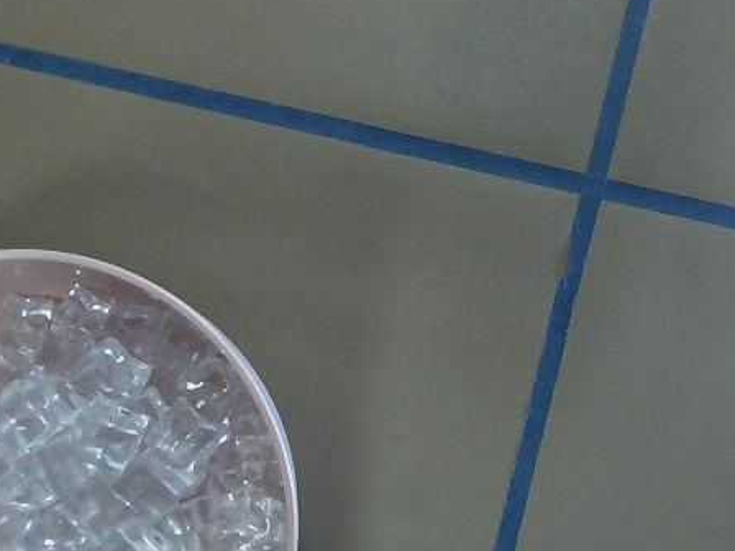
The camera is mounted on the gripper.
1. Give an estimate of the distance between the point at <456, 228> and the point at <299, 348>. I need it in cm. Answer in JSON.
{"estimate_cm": 10}
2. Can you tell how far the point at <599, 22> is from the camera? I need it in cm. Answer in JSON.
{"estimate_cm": 36}
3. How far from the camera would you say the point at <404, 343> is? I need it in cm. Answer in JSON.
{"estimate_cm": 36}
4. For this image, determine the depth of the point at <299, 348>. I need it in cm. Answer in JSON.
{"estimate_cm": 37}
